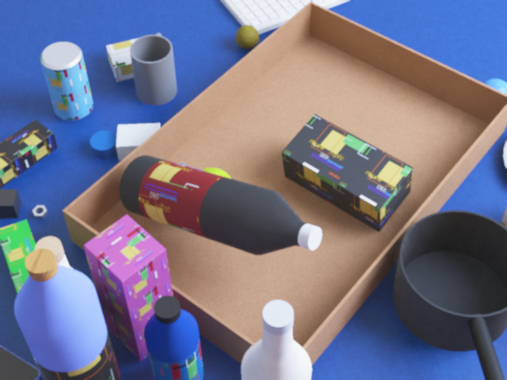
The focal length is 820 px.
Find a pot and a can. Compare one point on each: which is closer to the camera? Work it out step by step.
Pot: at (455, 282), depth: about 116.3 cm
Can: at (66, 80), depth: about 130.1 cm
Comparison: 116.3 < 130.1
Answer: pot
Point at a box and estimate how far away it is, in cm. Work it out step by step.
Pixel: (347, 172)
Opposite edges: (292, 138), (401, 202)
Size in the image = sqrt((401 - 292)^2 + (202 - 138)^2) = 126 px
True size: about 18.9 cm
Depth = focal length * true size / size in the image = 820 * 18.9 / 126 = 123.0 cm
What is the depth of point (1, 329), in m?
1.12
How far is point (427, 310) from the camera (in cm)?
105.1
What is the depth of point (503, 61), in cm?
146.2
